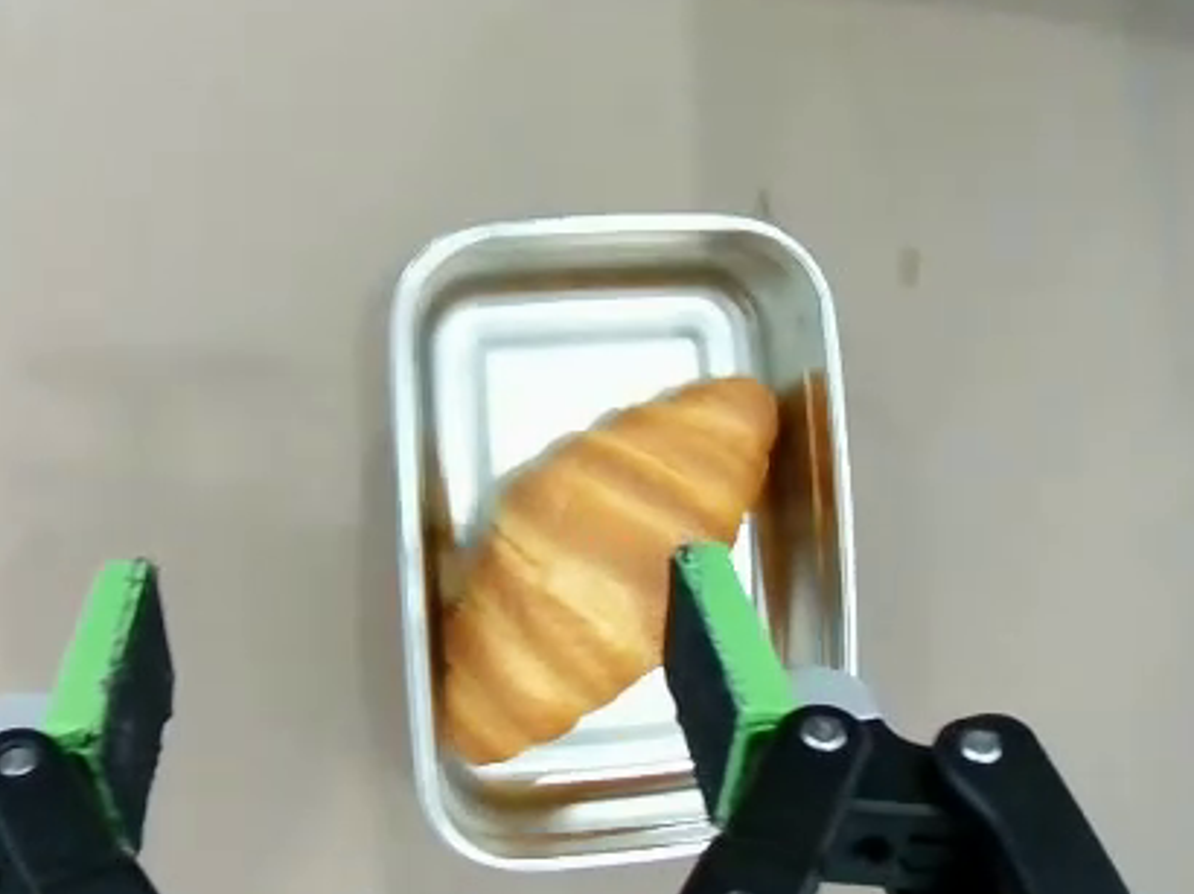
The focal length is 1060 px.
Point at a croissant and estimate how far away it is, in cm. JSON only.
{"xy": [557, 612], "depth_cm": 29.0}
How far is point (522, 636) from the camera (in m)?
0.293
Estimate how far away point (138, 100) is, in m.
0.351
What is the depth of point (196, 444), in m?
0.337
